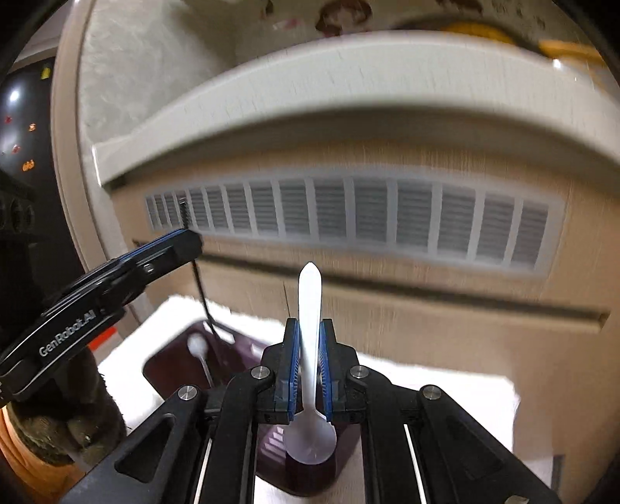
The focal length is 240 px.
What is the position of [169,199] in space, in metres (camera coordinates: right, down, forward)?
(-0.218, -0.099, 0.319)

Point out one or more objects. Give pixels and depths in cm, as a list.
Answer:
- purple caddy (240, 359): 19.2 cm
- white spoon (308, 348): 11.4 cm

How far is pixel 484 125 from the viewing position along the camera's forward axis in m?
0.121

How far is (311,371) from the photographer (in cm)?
11.1

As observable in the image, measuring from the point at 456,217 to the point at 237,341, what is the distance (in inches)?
8.47

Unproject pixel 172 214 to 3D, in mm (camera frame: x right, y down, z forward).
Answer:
(-219, -78, 332)

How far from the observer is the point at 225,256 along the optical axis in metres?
0.321

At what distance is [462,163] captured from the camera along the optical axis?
14.5cm

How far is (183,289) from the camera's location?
42.7 cm

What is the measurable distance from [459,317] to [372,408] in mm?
199

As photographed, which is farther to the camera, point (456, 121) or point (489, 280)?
point (489, 280)

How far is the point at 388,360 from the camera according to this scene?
27.0 centimetres

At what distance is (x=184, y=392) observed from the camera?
6.5cm

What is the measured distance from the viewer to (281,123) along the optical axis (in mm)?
194

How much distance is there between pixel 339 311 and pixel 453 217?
163mm

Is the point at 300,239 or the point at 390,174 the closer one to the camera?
the point at 390,174

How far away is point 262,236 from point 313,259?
0.065 metres

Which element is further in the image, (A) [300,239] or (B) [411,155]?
(A) [300,239]
